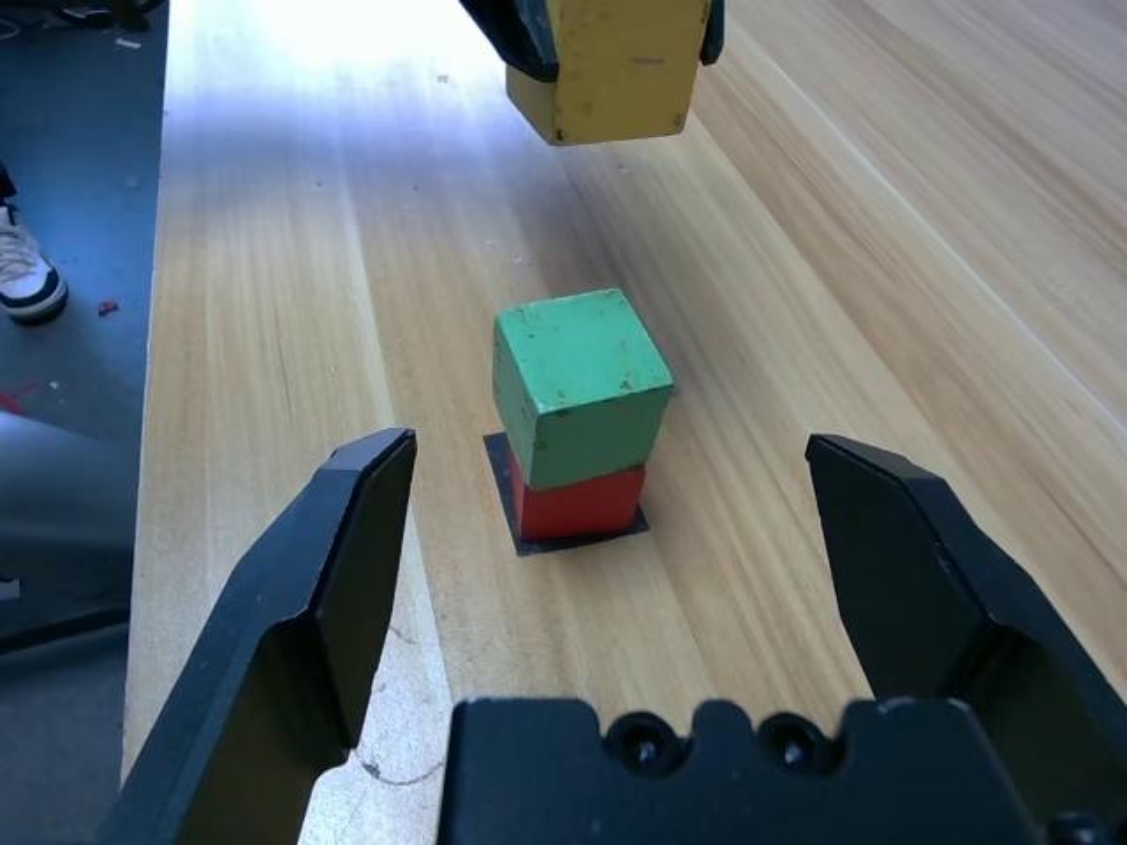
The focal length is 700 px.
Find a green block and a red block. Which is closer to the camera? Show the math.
Green block: pixel (581, 374), depth: about 19.1 cm
Red block: pixel (596, 506), depth: about 22.7 cm
Comparison: 19.1 < 22.7
Answer: green block
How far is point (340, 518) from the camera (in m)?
0.093
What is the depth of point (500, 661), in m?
0.212
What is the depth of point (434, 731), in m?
0.199
